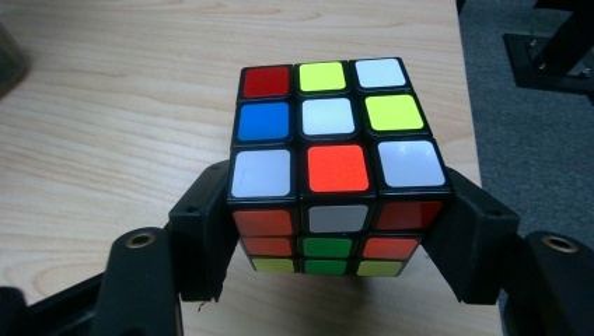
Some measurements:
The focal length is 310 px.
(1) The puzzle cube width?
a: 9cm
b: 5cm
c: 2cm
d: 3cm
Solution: b: 5cm
